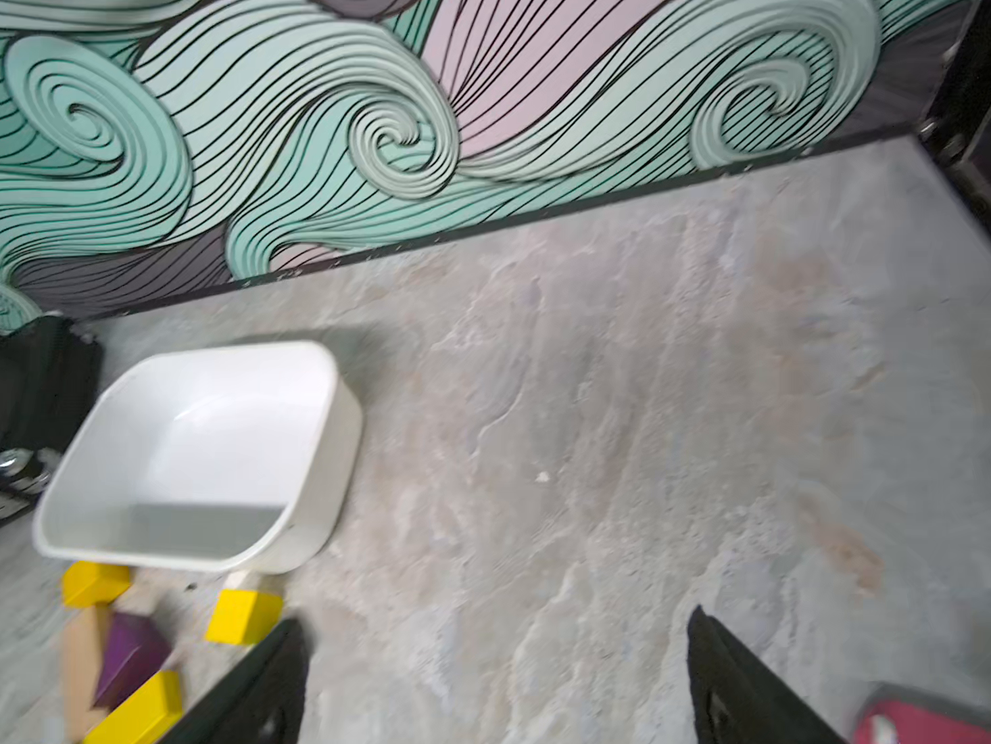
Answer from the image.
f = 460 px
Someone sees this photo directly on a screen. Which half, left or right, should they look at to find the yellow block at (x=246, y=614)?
left
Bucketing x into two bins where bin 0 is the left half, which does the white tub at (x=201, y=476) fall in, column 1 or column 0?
column 0
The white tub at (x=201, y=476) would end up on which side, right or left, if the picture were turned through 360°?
left
